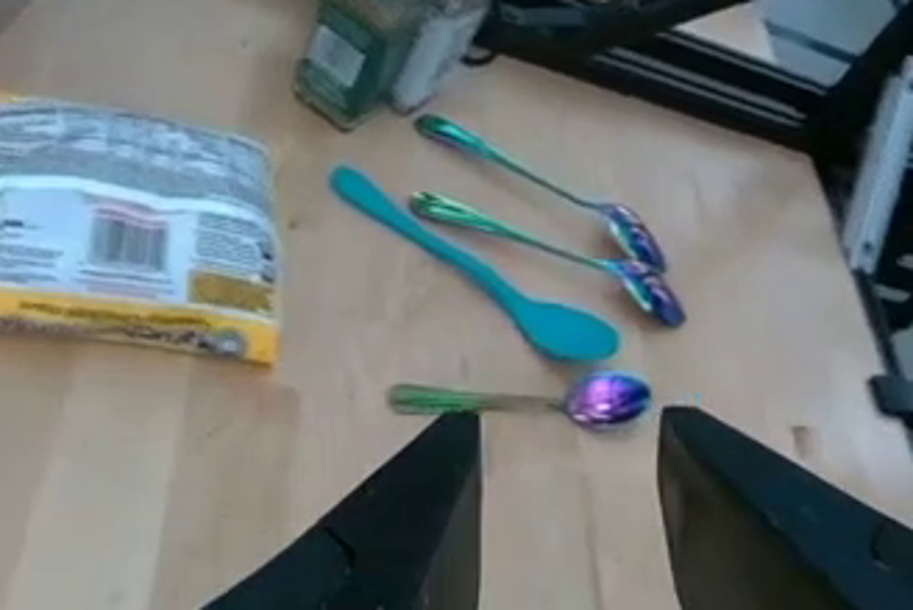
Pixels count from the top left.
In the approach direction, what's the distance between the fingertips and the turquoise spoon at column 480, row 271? In the pointing direction, the distance still to close between the jaws and the turquoise spoon at column 480, row 271 is 35.5 centimeters.
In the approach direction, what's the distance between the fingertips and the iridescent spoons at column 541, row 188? In the pointing direction, the distance still to close between the jaws and the iridescent spoons at column 541, row 188 is 43.6 centimeters.
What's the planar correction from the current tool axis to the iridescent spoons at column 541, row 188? To line the gripper up with the iridescent spoons at column 541, row 188 in its own frame, it should move 2.5 centimeters to the right and 7.9 centimeters down.
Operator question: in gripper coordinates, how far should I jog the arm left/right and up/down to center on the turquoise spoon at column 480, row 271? To line the gripper up with the turquoise spoon at column 480, row 271 in its own frame, it should move 1.2 centimeters to the left and 10.4 centimeters down.
